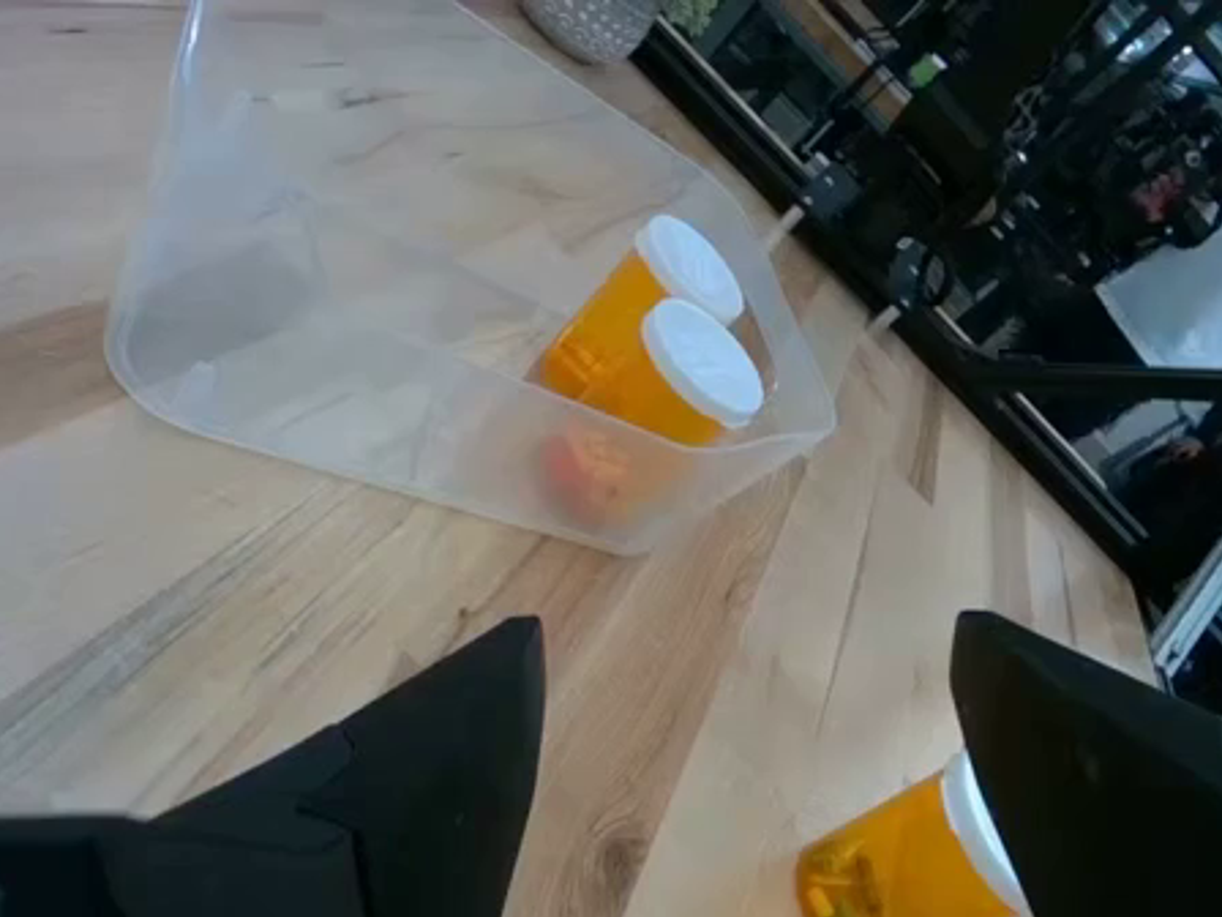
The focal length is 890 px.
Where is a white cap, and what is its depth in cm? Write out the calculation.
Location: (699, 356)
Opposite edges: (651, 311), (755, 416)
Span in pixels = √((755 − 651)² + (416 − 311)²) = 148 px
Actual span ≈ 4.4 cm
Depth = focal length × actual span ÷ span in pixels = 890 × 4.4 ÷ 148 = 26.5 cm
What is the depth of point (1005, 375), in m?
0.715
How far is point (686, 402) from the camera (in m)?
0.258
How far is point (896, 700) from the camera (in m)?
0.369
